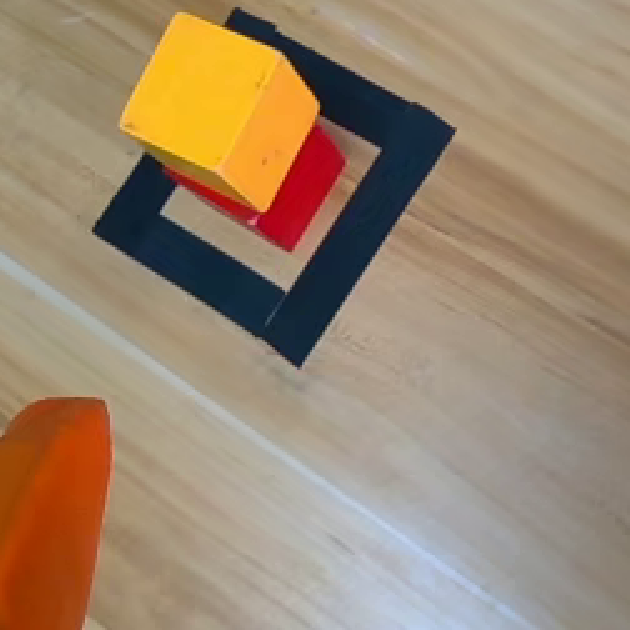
(1) Jaw opening for the yellow cube at (x=223, y=111)? A rough figure will do.
Solution: 5 centimetres
(2) Range to the yellow cube at (x=223, y=111)? A rough figure will do.
Solution: 28 centimetres
